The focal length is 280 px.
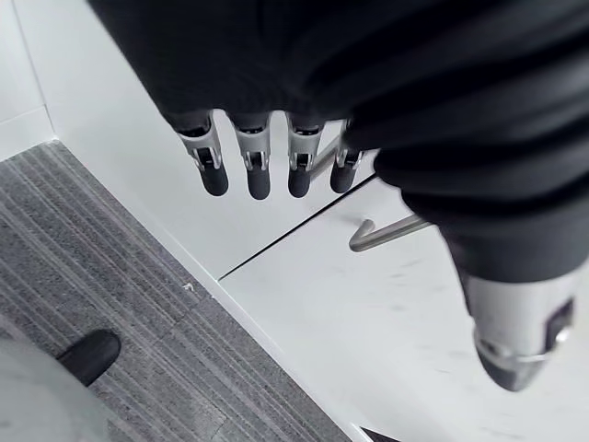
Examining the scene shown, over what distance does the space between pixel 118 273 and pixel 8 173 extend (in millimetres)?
253

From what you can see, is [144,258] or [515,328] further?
[144,258]

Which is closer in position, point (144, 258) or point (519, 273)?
point (519, 273)

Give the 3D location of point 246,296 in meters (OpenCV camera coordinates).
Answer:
(-0.103, 0.126, 0.508)

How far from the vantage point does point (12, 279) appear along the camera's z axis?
46.2 cm

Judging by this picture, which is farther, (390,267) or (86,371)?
(86,371)

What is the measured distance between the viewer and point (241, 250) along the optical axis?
395mm

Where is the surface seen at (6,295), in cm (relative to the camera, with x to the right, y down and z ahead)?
(-49.1, 11.4, 45.4)

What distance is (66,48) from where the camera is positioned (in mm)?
328

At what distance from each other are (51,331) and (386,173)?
63.7 cm

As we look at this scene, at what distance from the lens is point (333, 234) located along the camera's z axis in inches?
9.59

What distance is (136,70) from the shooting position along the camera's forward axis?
0.206 feet

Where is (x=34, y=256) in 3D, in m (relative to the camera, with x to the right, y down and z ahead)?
(-0.470, 0.052, 0.484)

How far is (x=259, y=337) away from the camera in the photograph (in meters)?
0.612

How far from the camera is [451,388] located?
28.0 cm

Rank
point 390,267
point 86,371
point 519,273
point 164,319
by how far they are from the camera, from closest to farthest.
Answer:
point 519,273 < point 390,267 < point 86,371 < point 164,319

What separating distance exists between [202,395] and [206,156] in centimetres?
59.1

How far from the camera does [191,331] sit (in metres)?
0.579

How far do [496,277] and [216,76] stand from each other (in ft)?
0.247

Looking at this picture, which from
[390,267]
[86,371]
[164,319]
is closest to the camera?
[390,267]

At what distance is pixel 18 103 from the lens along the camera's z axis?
430 millimetres

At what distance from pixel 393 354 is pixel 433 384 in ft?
0.159

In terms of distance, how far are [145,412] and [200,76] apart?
632 millimetres
